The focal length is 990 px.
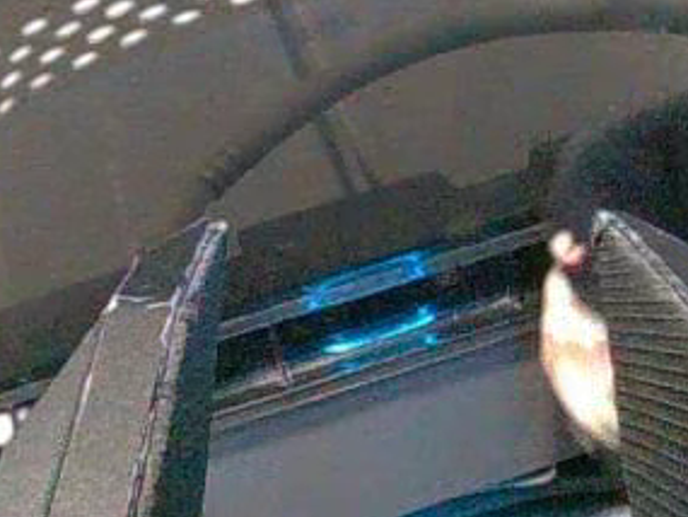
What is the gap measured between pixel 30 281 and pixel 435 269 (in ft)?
0.509

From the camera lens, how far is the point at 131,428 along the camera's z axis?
77 millimetres

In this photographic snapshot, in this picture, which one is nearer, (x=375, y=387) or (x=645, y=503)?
(x=645, y=503)

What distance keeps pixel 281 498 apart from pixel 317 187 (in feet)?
0.402

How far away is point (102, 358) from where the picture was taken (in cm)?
8.3

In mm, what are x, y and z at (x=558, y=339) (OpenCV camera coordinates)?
(80, 29, 380)

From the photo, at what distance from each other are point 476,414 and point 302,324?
0.251ft

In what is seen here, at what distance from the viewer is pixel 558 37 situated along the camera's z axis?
37.0cm

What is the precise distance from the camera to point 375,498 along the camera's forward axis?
1.333 ft

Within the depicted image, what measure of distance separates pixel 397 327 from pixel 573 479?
0.121 m

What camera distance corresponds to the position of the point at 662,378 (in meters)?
0.093

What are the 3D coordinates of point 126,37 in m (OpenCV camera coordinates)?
(-0.078, -0.078, 0.337)

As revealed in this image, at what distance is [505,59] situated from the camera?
37.0cm

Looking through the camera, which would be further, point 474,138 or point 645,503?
point 474,138

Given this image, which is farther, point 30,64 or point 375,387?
point 375,387

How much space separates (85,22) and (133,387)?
0.912 ft

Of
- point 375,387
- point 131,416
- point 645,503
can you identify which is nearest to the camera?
point 131,416

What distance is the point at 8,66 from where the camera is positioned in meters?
0.333

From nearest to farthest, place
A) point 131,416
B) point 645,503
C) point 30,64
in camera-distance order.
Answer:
point 131,416 → point 645,503 → point 30,64

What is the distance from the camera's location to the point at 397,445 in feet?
1.295

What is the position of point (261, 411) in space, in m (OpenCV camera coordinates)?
(-0.032, 0.057, 0.381)

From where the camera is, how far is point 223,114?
0.356 meters

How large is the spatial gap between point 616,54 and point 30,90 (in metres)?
0.221
